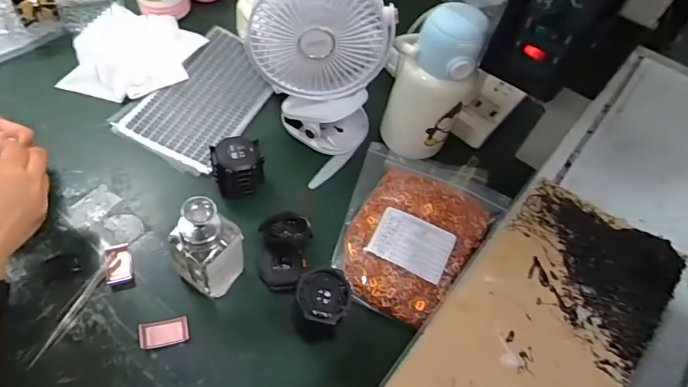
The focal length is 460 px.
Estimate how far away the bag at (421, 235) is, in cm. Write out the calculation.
Edge pixels: (464, 166), (411, 326)
Actual span ≈ 18.6 cm
Apparent span = √((464 − 411)² + (326 − 166)²) = 169 px
Depth = focal length × actual span ÷ apparent span = 460 × 18.6 ÷ 169 = 50.6 cm
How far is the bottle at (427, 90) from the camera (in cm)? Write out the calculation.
Edge pixels: (446, 2), (423, 159)
Actual span ≈ 17.7 cm
Apparent span = √((446 − 423)² + (159 − 2)²) = 159 px
Depth = focal length × actual span ÷ apparent span = 460 × 17.7 ÷ 159 = 51.2 cm
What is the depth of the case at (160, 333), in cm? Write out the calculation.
Edge pixels: (138, 338), (188, 328)
Actual span ≈ 4.9 cm
Apparent span = √((188 − 138)² + (338 − 328)²) = 51 px
Depth = focal length × actual span ÷ apparent span = 460 × 4.9 ÷ 51 = 44.2 cm
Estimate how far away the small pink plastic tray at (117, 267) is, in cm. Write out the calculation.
Edge pixels: (119, 244), (119, 285)
Actual span ≈ 4.2 cm
Apparent span = 285 − 244 = 41 px
Depth = focal length × actual span ÷ apparent span = 460 × 4.2 ÷ 41 = 47.1 cm
